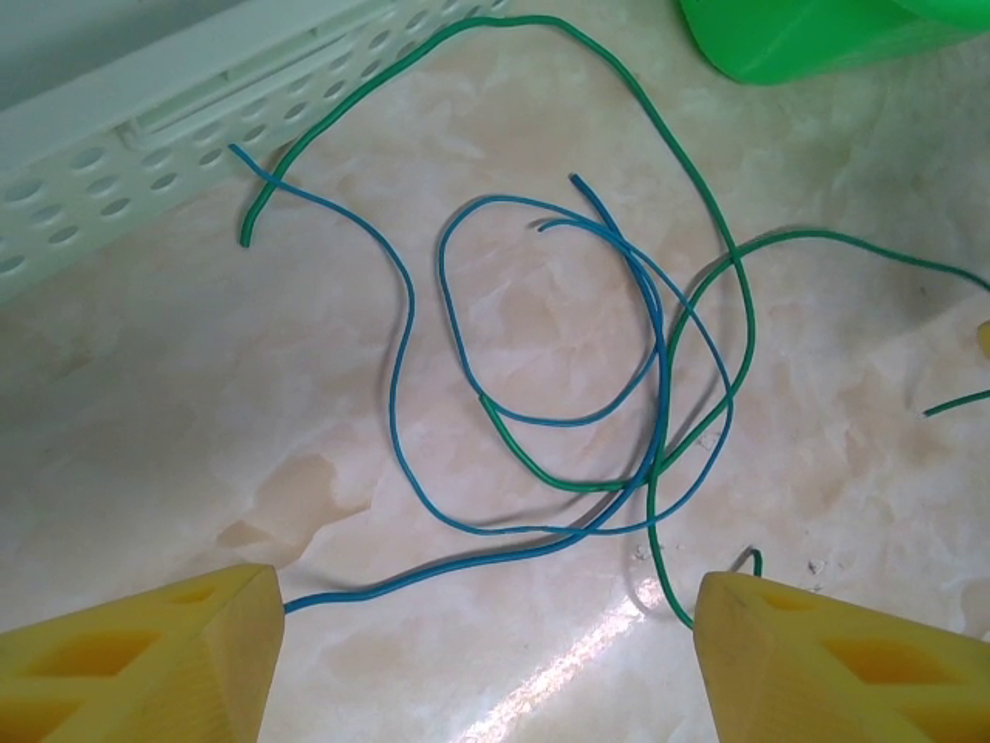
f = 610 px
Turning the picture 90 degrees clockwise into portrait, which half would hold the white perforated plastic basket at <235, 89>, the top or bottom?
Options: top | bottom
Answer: top
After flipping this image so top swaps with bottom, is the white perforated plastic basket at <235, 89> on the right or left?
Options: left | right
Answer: left
